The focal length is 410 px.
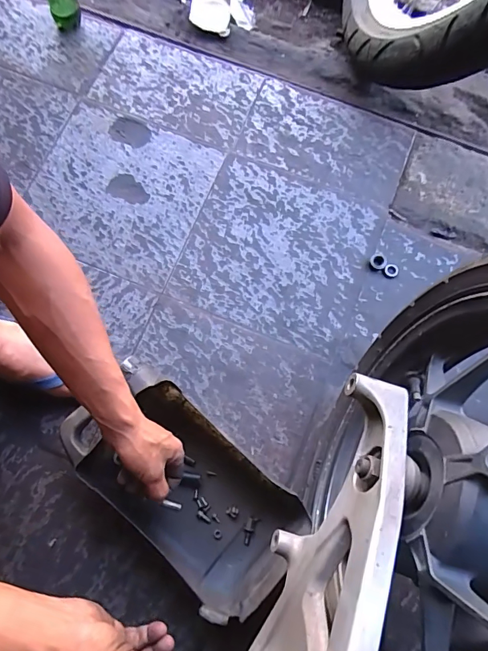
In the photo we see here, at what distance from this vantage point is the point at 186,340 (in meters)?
0.650

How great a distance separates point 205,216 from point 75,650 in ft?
2.036

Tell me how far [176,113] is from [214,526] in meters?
0.712

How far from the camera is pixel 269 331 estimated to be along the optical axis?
67.2 centimetres

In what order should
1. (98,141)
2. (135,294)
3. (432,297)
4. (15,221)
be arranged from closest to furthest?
(15,221) < (432,297) < (135,294) < (98,141)

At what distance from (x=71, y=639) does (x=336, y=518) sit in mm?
263

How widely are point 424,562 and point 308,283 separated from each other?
1.484ft

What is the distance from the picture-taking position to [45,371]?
1.802 feet

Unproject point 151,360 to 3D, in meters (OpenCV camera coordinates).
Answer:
(-0.150, 0.058, 0.632)

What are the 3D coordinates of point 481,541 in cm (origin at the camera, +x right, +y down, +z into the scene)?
(17.8, 16.5, 32.2)

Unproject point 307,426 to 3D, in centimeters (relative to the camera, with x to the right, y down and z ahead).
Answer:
(9.4, 15.7, 63.3)

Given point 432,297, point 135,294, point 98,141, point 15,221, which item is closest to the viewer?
point 15,221

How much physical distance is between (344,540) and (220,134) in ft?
2.245

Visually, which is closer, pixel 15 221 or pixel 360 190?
pixel 15 221

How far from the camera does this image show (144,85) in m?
0.778

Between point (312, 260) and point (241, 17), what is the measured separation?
0.593 m

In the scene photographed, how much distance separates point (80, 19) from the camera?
0.801 meters

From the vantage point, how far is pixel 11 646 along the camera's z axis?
29.7 cm

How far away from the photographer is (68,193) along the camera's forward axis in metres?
0.695

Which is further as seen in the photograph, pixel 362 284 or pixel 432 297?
pixel 362 284

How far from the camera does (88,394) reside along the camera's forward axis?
1.429 feet

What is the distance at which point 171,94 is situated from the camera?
0.779 meters

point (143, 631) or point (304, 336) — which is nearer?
point (143, 631)
